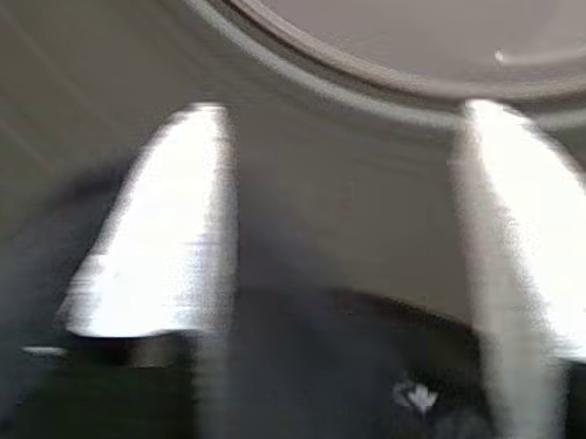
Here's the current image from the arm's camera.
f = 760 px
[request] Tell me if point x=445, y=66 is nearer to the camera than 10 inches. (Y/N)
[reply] N.
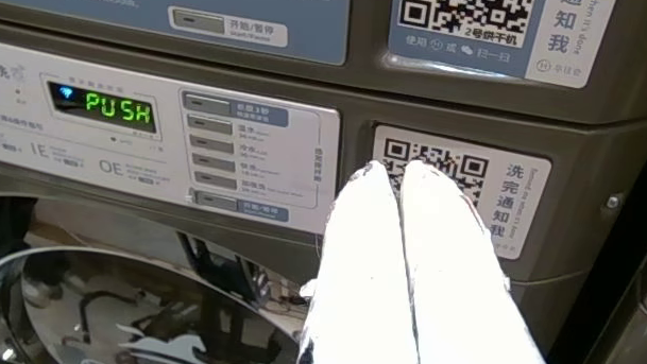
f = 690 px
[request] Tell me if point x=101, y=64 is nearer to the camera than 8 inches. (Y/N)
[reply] N.
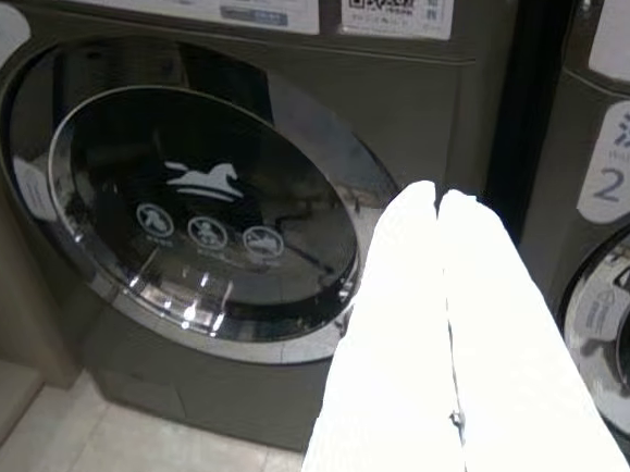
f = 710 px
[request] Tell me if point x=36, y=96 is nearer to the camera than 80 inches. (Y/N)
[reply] Y.
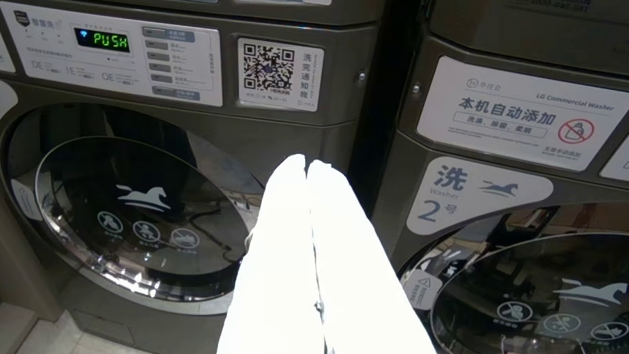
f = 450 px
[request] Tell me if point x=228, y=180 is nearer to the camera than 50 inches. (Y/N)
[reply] Y.
